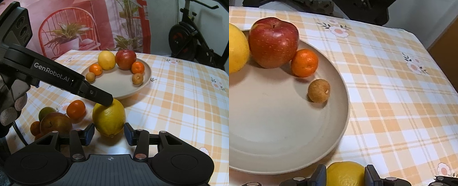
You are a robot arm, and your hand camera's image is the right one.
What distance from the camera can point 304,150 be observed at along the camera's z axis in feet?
0.665

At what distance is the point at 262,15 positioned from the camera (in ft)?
1.105

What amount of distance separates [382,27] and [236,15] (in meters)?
0.332

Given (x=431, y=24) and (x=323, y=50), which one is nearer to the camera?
(x=323, y=50)

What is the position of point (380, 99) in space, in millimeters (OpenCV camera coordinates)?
(55, 9, 314)

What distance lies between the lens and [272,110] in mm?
223

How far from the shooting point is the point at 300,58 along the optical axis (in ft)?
0.818

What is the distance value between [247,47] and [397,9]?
1.260 metres

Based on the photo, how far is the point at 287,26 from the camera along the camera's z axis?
0.758ft

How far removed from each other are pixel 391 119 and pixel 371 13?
0.940 m

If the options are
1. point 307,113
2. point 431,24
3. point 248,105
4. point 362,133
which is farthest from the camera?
point 431,24

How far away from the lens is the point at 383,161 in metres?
0.246

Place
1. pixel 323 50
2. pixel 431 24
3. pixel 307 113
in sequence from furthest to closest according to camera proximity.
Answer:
1. pixel 431 24
2. pixel 323 50
3. pixel 307 113

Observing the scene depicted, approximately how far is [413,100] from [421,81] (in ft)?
0.246

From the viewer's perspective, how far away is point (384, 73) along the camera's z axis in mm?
362

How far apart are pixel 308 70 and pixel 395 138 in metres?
0.146

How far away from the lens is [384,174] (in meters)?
0.234

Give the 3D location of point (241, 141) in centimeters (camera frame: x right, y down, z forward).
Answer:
(-10.1, 4.5, 18.6)

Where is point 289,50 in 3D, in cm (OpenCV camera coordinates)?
(-6.1, -4.8, 22.9)

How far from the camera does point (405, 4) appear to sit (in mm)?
1232

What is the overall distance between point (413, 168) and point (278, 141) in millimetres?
176

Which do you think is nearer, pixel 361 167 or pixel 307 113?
pixel 361 167
